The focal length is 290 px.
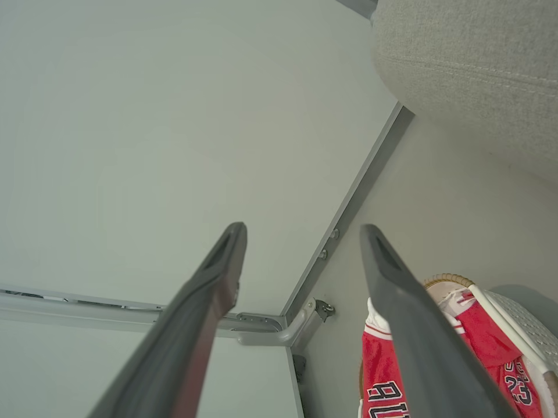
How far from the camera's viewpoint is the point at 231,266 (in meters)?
0.092

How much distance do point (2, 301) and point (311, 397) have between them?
89.4 centimetres

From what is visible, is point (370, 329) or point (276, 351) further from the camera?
point (276, 351)

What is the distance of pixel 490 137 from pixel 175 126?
0.598 meters

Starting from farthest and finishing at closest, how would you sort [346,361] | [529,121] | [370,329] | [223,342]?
[223,342] → [346,361] → [370,329] → [529,121]

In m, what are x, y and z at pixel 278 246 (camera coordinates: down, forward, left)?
(0.115, 0.875, 0.002)

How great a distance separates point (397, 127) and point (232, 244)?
2.535 feet

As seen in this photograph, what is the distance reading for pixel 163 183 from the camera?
0.714 metres

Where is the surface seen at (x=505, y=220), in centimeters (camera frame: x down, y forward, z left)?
(1.9, 45.7, -38.2)

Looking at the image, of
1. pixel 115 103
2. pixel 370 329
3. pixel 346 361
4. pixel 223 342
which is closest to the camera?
pixel 370 329

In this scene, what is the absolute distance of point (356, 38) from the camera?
1.973ft

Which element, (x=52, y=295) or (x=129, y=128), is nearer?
(x=129, y=128)

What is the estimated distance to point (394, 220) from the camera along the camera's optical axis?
0.705 m

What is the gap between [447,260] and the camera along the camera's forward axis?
54.5 centimetres

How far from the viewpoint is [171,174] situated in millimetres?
706

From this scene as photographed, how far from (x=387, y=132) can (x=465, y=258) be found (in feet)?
1.217

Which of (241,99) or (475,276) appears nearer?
(475,276)

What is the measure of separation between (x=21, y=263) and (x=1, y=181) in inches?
9.81

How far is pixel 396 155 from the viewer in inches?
29.83

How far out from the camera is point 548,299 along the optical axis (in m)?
0.375

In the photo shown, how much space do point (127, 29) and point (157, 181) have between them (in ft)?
1.056

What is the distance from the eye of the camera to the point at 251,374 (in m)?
0.811

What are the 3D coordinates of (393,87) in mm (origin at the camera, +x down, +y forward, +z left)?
(-159, 363, -149)
